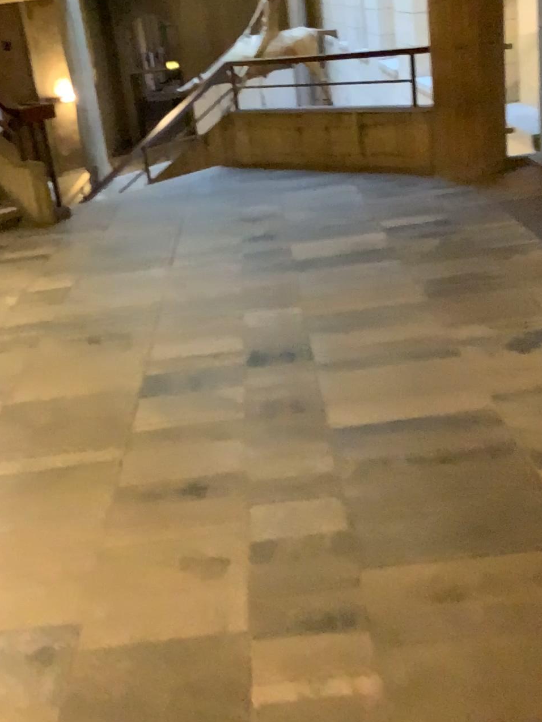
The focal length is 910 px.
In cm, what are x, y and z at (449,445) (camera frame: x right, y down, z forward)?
(60, 28, 309)

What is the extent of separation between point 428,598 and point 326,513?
0.52 m

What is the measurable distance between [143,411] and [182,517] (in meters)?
0.88

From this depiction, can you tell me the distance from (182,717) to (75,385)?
218 centimetres

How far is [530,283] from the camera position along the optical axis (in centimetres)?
444

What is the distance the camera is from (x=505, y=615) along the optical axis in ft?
7.44

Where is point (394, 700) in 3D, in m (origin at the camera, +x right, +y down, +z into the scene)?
(0.27, 0.75, 2.06)

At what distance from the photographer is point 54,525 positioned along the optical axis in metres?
2.94

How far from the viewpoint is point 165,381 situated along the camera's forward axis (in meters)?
3.93

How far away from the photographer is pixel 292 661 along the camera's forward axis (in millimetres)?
2207

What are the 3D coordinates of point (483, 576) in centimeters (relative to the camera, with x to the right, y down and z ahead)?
(55, 56, 241)

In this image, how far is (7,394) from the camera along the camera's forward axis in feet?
13.3

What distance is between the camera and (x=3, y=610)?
2.53 metres

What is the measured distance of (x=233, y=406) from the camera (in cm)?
360

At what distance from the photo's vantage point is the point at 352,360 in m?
3.87
